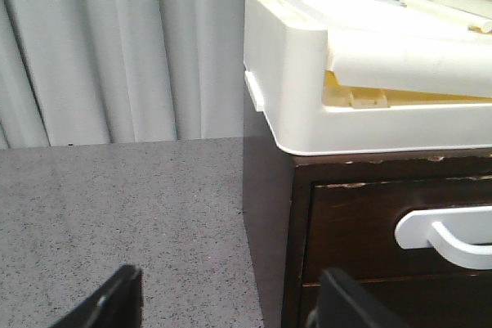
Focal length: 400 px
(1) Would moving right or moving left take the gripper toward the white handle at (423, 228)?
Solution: Right
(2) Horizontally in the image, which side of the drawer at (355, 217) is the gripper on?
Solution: Left
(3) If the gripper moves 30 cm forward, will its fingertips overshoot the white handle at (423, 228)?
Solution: Yes
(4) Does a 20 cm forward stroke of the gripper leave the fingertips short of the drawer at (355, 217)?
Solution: No
